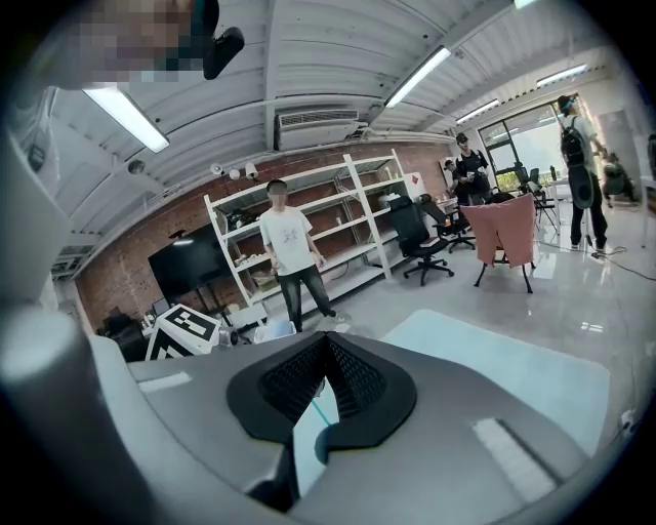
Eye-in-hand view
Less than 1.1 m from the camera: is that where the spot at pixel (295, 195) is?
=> No
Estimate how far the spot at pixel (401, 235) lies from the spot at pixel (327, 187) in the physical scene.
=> Approximately 1.50 m
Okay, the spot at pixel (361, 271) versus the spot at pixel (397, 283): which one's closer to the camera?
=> The spot at pixel (397, 283)
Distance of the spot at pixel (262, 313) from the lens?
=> Approximately 2.21 m
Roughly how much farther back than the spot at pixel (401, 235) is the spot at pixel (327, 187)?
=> Approximately 0.58 m
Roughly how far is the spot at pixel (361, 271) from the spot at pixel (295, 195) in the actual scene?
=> Approximately 1.68 m
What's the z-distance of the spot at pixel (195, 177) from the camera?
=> Approximately 1.83 m
